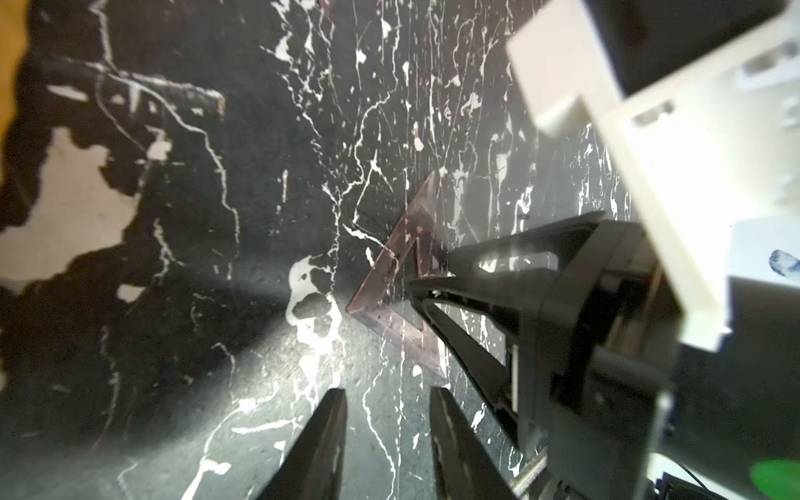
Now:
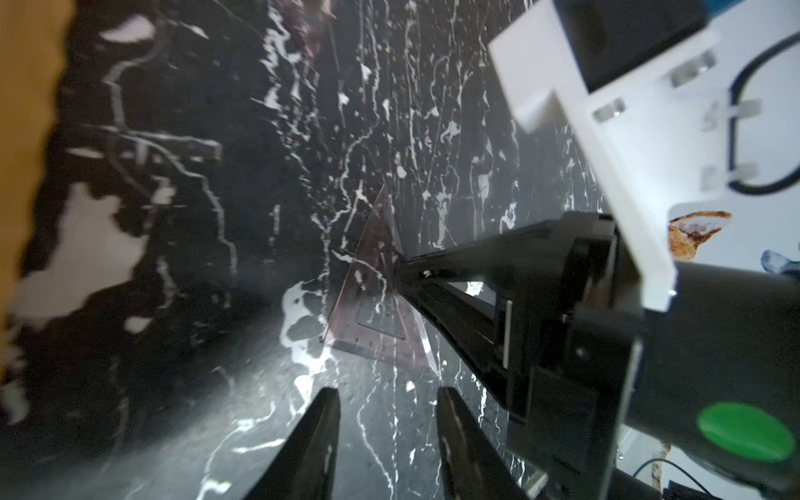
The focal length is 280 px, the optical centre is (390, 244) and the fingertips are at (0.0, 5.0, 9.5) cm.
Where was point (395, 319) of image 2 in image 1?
[405, 301]
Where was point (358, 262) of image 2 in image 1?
[369, 239]
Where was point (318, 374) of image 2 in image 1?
[324, 355]
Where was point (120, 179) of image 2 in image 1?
[110, 127]
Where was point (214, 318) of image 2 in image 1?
[215, 290]
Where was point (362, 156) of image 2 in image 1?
[378, 124]
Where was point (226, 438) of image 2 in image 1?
[226, 417]
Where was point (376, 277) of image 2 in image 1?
[388, 256]
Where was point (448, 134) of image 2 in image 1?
[469, 107]
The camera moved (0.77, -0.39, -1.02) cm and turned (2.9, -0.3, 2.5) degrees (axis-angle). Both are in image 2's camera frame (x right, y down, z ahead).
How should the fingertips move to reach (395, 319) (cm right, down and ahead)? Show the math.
Match in image 1: (405, 301)
Lens distortion: small
Without the rotation = (405, 301) rotated by (-2.9, 0.3, -2.5) degrees = (409, 315)
Parallax in x = 409 - 395 = 14 px
Pixels from centre = 409 - 390 = 19 px
Depth = (focal length * move right - pixels from centre * move ahead) / parallax = (280 * 0.77 - 19 * (-1.02)) / 14 = (215.6 - (-19.38)) / 14 = 234.98 / 14 = 16.8 cm
Right of the camera: about 0.3 cm
Down from the camera: about 4.2 cm
From the fingertips = (right, down, depth) - fingertips = (0.3, 4.2, 16.8) - (0.0, 5.0, 9.5) = (0.3, -0.8, 7.3) cm
Between the fingers? no
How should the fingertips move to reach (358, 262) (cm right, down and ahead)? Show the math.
Match in image 1: (369, 239)
Lens distortion: small
Without the rotation = (369, 239) rotated by (-2.9, 0.3, -2.5) degrees = (371, 254)
Parallax in x = 371 - 358 = 13 px
Pixels from centre = 371 - 390 = -19 px
Depth = (focal length * move right - pixels from centre * move ahead) / parallax = (280 * 0.77 - (-19) * (-1.02)) / 13 = (215.6 - 19.38) / 13 = 196.22 / 13 = 15.1 cm
Right of the camera = (x - centre x) * depth / focal length = (358 - 390) * 15.1 / 280 = -1.7 cm
Down from the camera = (y - centre y) * depth / focal length = (262 - 244) * 15.1 / 280 = 1.0 cm
From the fingertips = (right, down, depth) - fingertips = (-1.7, 1.0, 15.1) - (0.0, 5.0, 9.5) = (-1.7, -4.0, 5.6) cm
Between the fingers? no
